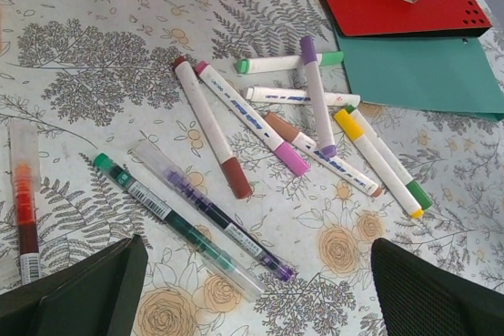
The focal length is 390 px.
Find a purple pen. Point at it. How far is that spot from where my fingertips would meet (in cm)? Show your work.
Where the fingertips would meet: at (255, 242), depth ~ 14.9 cm
Purple pen: at (158, 163), depth ~ 26.8 cm
Ahead = object depth - fingertip depth = 26.8 - 14.9 = 11.9 cm
Right of the fingertips ~ -6.8 cm
Down from the fingertips ~ -3.9 cm
Total distance = sqrt(ahead**2 + right**2 + down**2) = sqrt(11.9**2 + (-6.8)**2 + (-3.9)**2) = 14.2 cm
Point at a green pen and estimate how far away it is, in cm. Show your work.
Position in the image: (236, 274)
Opposite edges: (99, 154), (259, 295)
Size in pixels = sqrt((259 - 99)**2 + (295 - 154)**2) = 213 px
Real size ~ 14.1 cm
Depth = focal length * real size / size in pixels = 390 * 14.1 / 213 = 25.8 cm
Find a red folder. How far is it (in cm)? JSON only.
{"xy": [445, 15], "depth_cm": 47.6}
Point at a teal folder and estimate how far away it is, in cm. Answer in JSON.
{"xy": [418, 74], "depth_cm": 44.6}
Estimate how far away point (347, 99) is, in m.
0.373
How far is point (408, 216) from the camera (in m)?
0.365
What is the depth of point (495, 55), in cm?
56.5
